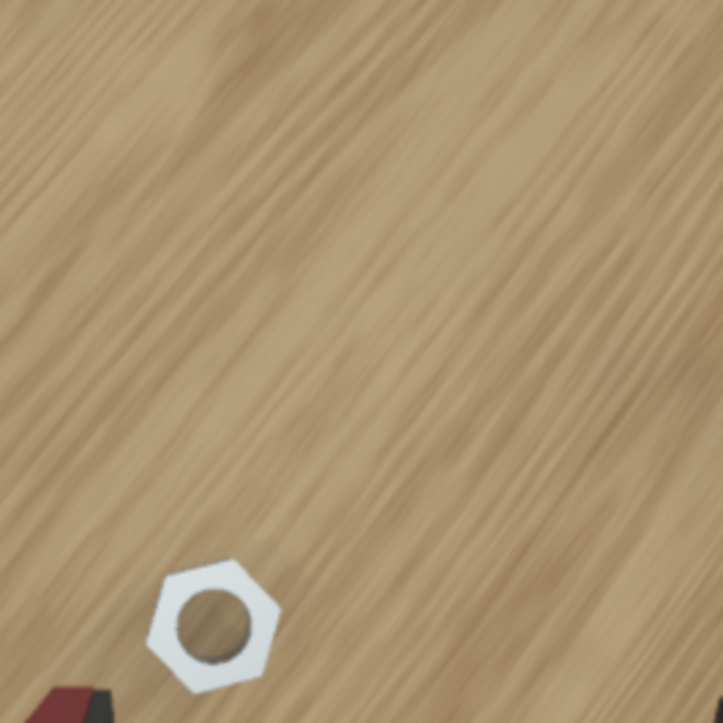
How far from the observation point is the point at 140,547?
28.1 centimetres

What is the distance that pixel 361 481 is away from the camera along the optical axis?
0.973ft

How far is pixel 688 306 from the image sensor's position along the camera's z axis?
32.5 cm

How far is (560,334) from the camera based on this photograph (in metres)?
0.315

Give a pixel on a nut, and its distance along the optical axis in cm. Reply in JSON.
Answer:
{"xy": [227, 661], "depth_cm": 26.6}

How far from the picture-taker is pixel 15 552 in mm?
274

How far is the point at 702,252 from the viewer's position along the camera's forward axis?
329 mm

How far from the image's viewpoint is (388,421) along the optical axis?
30.1 centimetres
